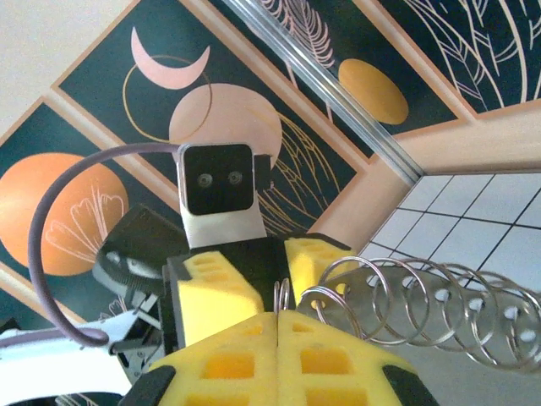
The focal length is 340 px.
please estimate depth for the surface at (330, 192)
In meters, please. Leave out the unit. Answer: 0.808
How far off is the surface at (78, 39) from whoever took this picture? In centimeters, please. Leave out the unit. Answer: 67.9
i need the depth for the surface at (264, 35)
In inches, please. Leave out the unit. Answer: 29.2
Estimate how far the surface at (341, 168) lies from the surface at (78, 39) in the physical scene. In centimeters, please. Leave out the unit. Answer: 63.4
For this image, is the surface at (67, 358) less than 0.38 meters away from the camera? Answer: Yes.
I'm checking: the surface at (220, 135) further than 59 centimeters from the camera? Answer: Yes.
